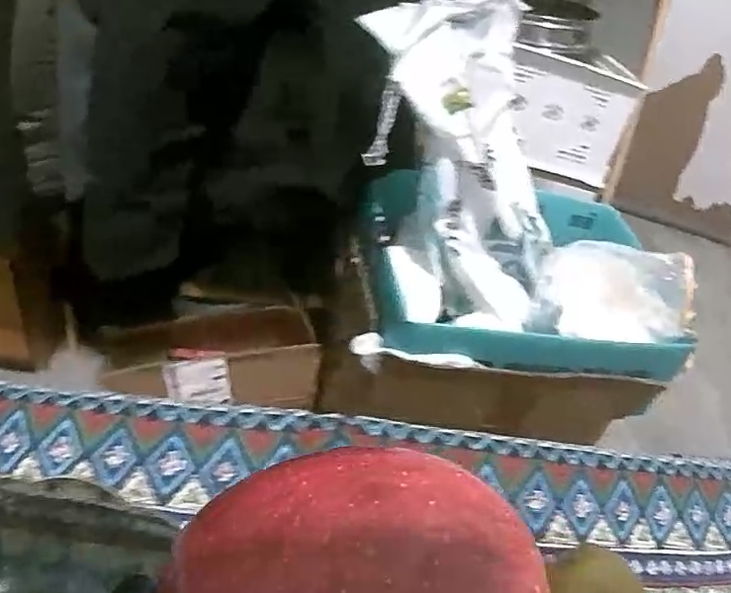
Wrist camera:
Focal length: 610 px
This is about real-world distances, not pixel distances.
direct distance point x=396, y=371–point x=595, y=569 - 30.6cm
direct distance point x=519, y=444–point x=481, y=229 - 26.9cm
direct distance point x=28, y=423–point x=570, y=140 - 71.9cm
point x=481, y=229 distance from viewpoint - 61.0cm
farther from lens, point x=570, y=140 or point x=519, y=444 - Point x=570, y=140
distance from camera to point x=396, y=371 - 56.8cm
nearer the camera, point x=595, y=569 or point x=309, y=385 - Point x=595, y=569
